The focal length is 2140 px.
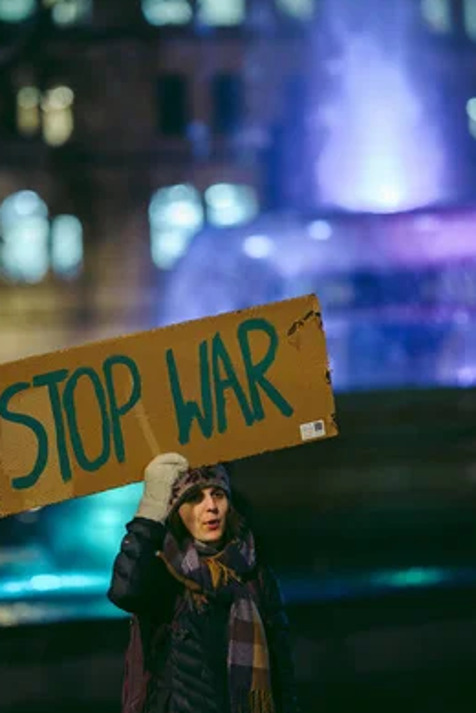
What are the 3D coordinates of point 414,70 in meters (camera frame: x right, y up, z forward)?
(5.03, 8.15, 60.76)

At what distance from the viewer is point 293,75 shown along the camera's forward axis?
58.5m

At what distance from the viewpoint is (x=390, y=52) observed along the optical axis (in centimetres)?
6124

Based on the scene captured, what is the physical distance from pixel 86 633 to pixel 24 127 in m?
47.4

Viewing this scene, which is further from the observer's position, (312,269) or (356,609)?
(312,269)

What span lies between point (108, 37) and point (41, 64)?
97.6ft

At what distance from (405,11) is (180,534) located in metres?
56.0

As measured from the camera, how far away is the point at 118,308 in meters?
57.3

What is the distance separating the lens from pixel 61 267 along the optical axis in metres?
57.4

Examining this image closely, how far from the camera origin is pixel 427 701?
11379 millimetres

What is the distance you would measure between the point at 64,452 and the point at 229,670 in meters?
0.82

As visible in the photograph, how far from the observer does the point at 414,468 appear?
738 inches

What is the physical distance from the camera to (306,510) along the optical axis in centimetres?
1832

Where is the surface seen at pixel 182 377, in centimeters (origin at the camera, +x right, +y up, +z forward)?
(-15, -5, 556)

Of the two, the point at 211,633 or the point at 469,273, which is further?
the point at 469,273

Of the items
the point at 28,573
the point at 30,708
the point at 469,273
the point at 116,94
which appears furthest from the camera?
the point at 116,94

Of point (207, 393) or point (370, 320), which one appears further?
point (370, 320)

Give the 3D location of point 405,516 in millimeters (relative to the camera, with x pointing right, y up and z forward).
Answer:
(1447, -1384, 18553)

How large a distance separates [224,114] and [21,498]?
53221 millimetres

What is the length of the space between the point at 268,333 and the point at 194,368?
222 millimetres

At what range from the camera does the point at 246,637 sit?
5147 mm

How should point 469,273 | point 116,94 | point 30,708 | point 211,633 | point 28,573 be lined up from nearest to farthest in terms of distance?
point 211,633, point 30,708, point 28,573, point 469,273, point 116,94

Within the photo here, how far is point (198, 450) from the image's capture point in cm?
556
